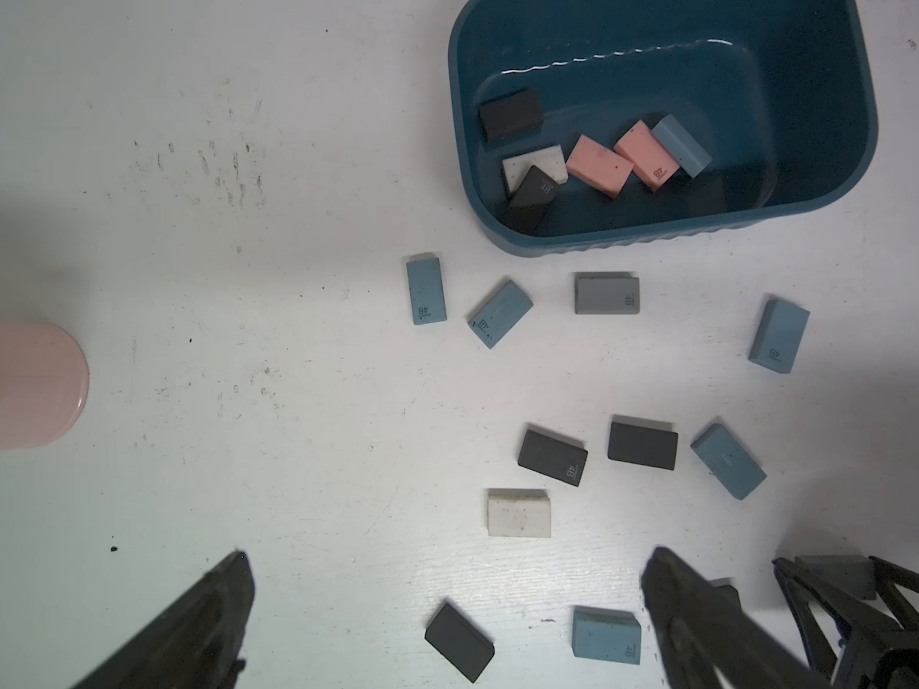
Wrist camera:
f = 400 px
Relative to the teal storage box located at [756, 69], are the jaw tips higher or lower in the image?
lower
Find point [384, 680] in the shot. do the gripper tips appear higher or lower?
higher
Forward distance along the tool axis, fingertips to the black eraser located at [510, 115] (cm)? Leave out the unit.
27.3
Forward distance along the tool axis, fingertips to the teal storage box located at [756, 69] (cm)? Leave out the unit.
28.5
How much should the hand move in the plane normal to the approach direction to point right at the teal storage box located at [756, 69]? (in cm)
right 22.7; up 12.8
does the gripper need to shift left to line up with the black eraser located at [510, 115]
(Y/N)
N
